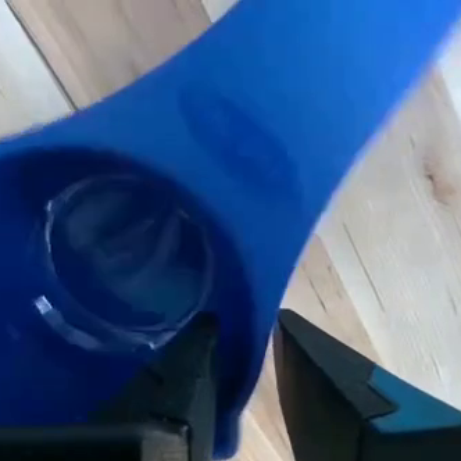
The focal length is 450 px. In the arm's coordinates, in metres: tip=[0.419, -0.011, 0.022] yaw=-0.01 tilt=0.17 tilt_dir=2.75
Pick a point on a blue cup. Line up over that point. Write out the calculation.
Blue cup: at (120, 221)
Spot straight below the gripper: (249, 327)
Gap right in the image: about -0.038 m
Gap up in the image: about 0.021 m
Image right, in the arm's axes = (cos(yaw), sin(yaw)) = (cos(-0.01), sin(-0.01)) = (1.000, -0.010)
Image up, in the arm's axes = (-sin(yaw), cos(yaw)) = (0.010, 1.000)
Move = gap right * image right + gap up * image up = -0.038 * (1.000, -0.010) + 0.021 * (0.010, 1.000) = (-0.038, 0.021) m
Target = tip + move = (0.419, -0.011) + (-0.038, 0.021) = (0.381, 0.010) m
Length of the move = sqrt((-0.038)^2 + 0.021^2) = 0.043 m
Lined up already (within 0.02 m)? 0.043 >= 0.02, so no
